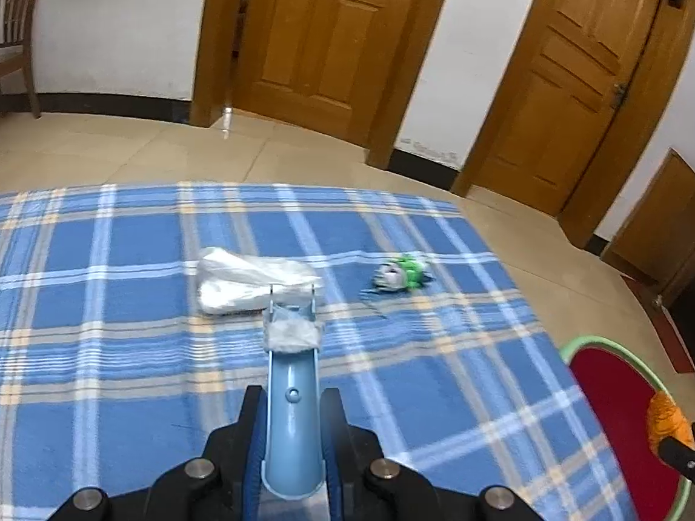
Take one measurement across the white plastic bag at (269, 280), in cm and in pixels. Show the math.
Real size ~ 7.1 cm
Endpoints: (197, 280), (321, 280)
Apparent size = 321 - 197 = 124 px
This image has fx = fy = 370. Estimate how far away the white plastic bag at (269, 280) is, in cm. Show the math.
Depth = focal length * real size / apparent size = 370 * 7.1 / 124 = 21.2 cm
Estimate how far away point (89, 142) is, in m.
1.412
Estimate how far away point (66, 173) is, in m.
1.226
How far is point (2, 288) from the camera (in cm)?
19.1
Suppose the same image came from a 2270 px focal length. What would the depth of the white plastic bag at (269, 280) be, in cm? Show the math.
Depth = focal length * real size / apparent size = 2270 * 7.1 / 124 = 130.0 cm
